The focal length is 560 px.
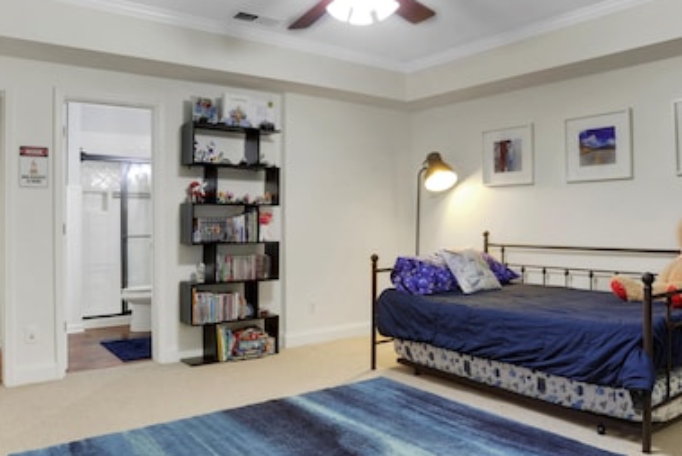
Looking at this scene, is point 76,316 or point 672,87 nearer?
point 672,87

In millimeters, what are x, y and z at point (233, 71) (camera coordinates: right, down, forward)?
(-820, -1177, 4180)

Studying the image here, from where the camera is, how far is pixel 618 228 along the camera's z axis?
13.8 ft

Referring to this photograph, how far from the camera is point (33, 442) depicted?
108 inches

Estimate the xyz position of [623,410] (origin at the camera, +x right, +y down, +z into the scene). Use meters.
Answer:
(1.42, 0.92, 2.93)

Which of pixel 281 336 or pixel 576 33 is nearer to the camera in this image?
pixel 576 33

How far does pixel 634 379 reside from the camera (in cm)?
278

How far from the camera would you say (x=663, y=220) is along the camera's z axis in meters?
4.00

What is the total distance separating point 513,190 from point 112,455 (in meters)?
3.69

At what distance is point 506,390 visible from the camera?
346 centimetres

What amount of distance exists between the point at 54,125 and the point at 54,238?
79 centimetres

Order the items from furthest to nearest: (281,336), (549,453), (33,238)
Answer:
1. (281,336)
2. (33,238)
3. (549,453)

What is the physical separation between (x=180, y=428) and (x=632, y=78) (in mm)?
3805

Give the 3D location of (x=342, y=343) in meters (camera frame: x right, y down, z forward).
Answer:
(0.01, 1.04, 5.08)

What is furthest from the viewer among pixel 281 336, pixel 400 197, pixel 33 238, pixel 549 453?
pixel 400 197

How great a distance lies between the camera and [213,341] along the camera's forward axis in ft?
14.5

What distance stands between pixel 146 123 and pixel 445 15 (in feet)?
11.8

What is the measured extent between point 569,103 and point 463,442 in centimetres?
285

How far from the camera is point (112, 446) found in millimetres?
2722

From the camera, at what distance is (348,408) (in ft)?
10.9

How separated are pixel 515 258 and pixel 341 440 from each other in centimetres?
263

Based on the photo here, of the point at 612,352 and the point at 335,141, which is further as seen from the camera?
the point at 335,141

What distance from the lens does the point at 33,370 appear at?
12.3ft
